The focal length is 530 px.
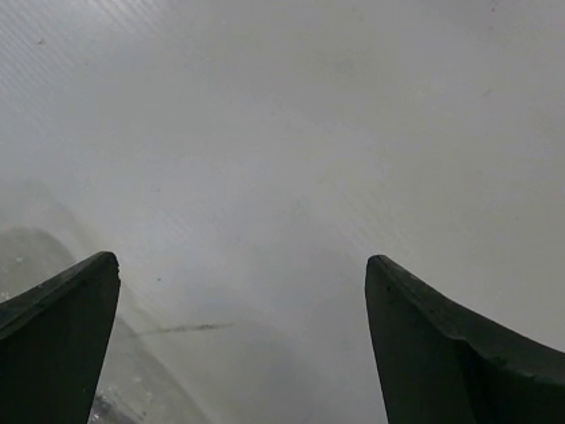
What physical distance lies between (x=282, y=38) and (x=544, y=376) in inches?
10.08

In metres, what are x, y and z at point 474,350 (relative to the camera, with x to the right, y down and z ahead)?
(0.029, 0.021, 0.082)

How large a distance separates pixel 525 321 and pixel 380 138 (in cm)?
16.3

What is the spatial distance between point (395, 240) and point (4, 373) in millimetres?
272

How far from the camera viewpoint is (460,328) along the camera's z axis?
0.093 metres

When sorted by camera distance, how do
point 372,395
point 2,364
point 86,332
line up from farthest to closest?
point 372,395 → point 86,332 → point 2,364

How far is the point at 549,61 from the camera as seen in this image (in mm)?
322

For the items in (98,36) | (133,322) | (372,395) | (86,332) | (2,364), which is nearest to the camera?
(2,364)

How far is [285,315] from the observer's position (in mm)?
329

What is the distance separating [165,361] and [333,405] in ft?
0.373

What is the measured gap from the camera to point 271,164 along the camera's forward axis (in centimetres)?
30.7

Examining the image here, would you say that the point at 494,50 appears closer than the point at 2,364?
No

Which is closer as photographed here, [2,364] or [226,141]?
[2,364]

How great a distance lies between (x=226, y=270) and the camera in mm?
316

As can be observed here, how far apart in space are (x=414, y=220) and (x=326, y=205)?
5.7 centimetres

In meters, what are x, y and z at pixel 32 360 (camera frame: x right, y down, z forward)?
(-0.046, 0.027, 0.095)

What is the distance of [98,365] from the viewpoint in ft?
0.439

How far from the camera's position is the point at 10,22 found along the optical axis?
266 millimetres

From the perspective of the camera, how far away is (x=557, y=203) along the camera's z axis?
0.345m

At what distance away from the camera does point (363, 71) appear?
0.998 feet

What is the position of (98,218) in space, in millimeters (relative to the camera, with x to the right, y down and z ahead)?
(-105, 3, 296)

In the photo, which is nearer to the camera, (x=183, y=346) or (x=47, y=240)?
(x=47, y=240)

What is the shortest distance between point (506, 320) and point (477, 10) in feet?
0.654
